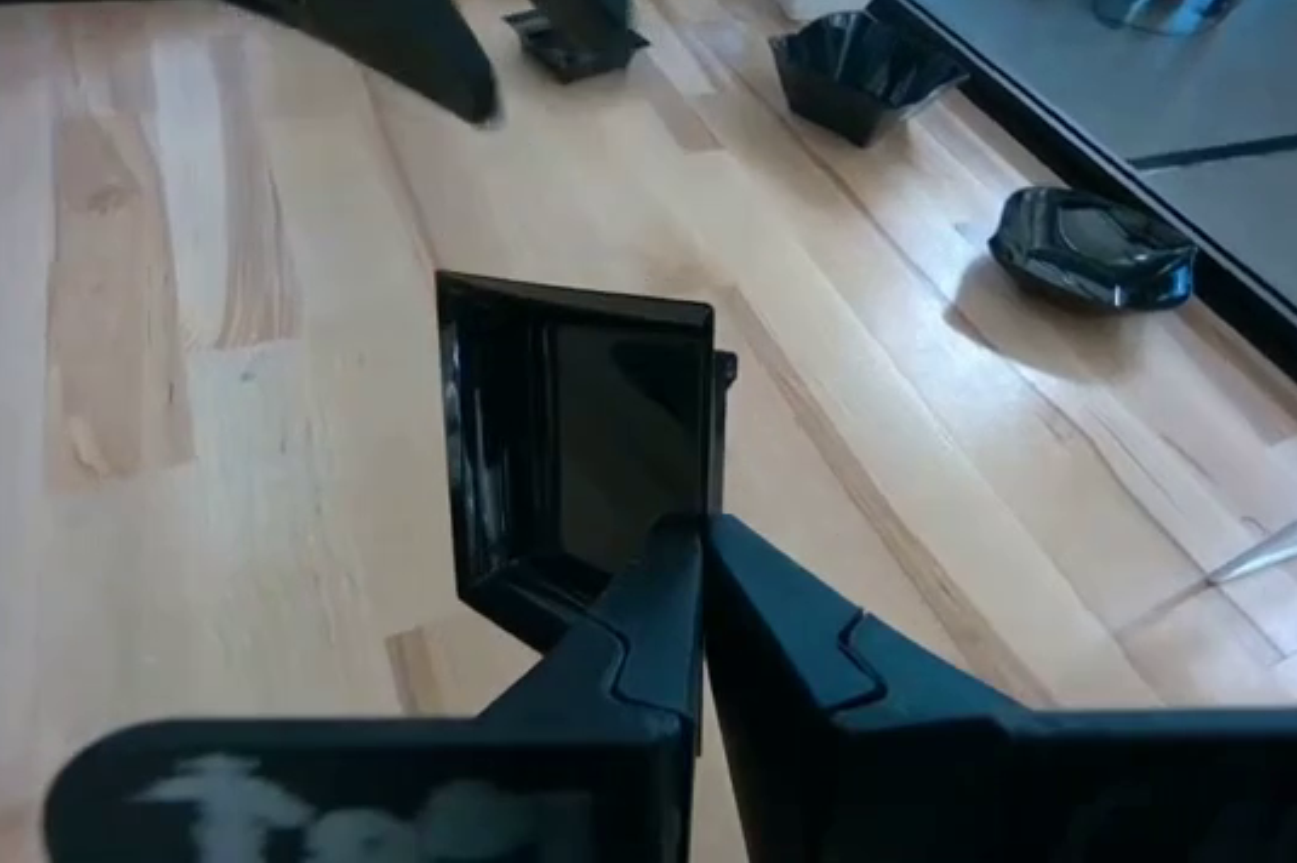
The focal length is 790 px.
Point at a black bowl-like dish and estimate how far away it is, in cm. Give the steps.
Location: (1084, 248)
Edge pixels: (1002, 222), (1191, 289)
Size in the image = √((1191 - 1002)² + (289 - 222)²) = 201 px
Real size ≈ 8.7 cm
Depth = focal length × real size / size in the image = 790 × 8.7 / 201 = 34.2 cm
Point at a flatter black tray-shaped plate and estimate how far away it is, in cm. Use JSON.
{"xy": [578, 367], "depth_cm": 12.8}
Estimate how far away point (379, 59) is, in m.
0.112
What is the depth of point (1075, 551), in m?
0.282
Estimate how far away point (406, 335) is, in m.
0.304
